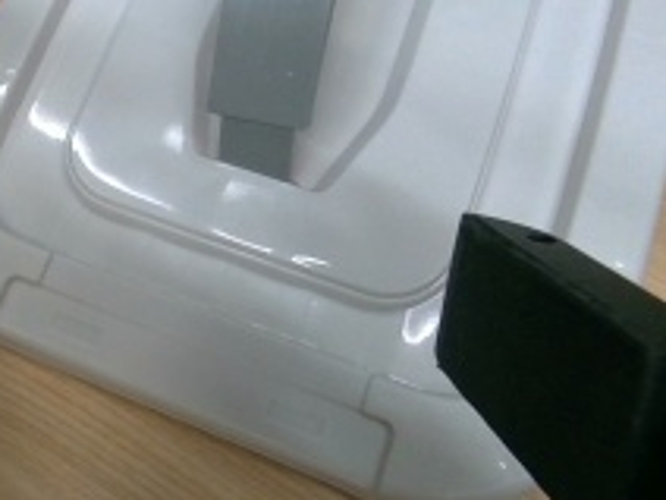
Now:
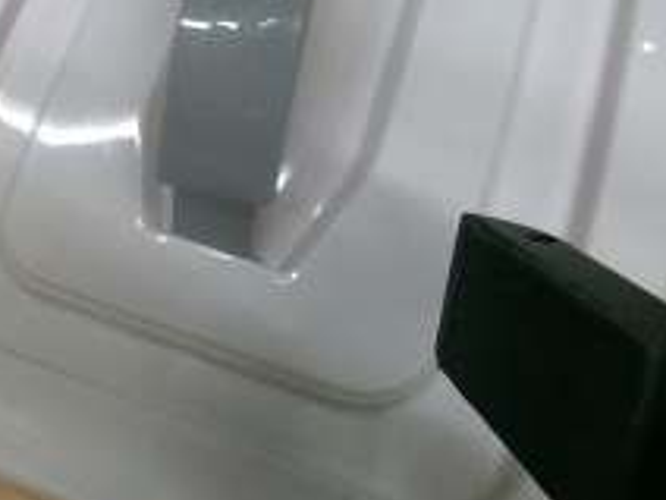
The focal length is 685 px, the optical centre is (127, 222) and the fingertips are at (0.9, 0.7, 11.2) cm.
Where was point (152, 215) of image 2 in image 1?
[201, 142]
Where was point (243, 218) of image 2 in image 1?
[283, 141]
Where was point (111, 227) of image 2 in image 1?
[164, 154]
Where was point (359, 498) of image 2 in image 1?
[379, 381]
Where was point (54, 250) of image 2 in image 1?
[114, 173]
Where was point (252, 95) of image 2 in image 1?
[290, 45]
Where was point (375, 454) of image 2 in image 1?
[393, 345]
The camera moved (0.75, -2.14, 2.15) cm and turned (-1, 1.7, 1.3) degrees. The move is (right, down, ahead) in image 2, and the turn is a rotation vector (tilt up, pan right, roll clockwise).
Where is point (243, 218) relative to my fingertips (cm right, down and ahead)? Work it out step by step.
In image 1: (283, 141)
Lens distortion: small
With the camera's turn undone = (283, 141) rotated by (1, -1.7, -1.3) degrees = (260, 126)
Shift in y = 126 - 218 = -92 px
Pixels from centre = 126 - 222 = -96 px
Depth = (focal length * move down - pixels from centre * move ahead) / shift = (685 * (-2.14) - (-96) * 2.15) / (-92) = (-1465.9 - (-206.4)) / (-92) = -1259.5 / (-92) = 13.7 cm
Right of the camera = (x - centre x) * depth / focal length = (243 - 127) * 13.7 / 685 = 2.3 cm
Down from the camera = (y - centre y) * depth / focal length = (218 - 222) * 13.7 / 685 = -0.1 cm
From the fingertips = (right, down, depth) - fingertips = (2.3, -0.1, 13.7) - (0.9, 0.7, 11.2) = (1.4, -0.8, 2.5) cm
Is that point where the fingertips would close? no
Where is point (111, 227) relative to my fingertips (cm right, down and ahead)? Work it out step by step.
In image 1: (164, 154)
Lens distortion: small
With the camera's turn undone = (164, 154) rotated by (1, -1.7, -1.3) degrees = (142, 141)
Shift in y = 141 - 227 = -86 px
Pixels from centre = 141 - 222 = -81 px
Depth = (focal length * move down - pixels from centre * move ahead) / shift = (685 * (-2.14) - (-81) * 2.15) / (-86) = (-1465.9 - (-174.15)) / (-86) = -1291.75 / (-86) = 15.0 cm
Right of the camera = (x - centre x) * depth / focal length = (111 - 127) * 15.0 / 685 = -0.4 cm
Down from the camera = (y - centre y) * depth / focal length = (227 - 222) * 15.0 / 685 = 0.1 cm
From the fingertips = (right, down, depth) - fingertips = (-0.4, 0.1, 15.0) - (0.9, 0.7, 11.2) = (-1.3, -0.6, 3.8) cm
Is that point where the fingertips would close? no
